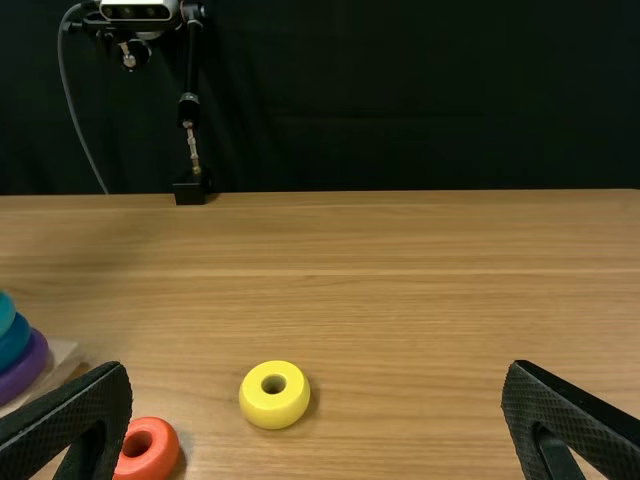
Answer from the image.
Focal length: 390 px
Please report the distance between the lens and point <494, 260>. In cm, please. 43.4 centimeters
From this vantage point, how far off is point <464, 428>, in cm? 25.6 centimeters
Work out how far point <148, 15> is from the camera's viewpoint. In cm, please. 43.5 centimeters
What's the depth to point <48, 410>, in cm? 6.9 centimeters
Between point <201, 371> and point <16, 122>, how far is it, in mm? 714 millimeters
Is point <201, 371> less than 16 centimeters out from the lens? Nope
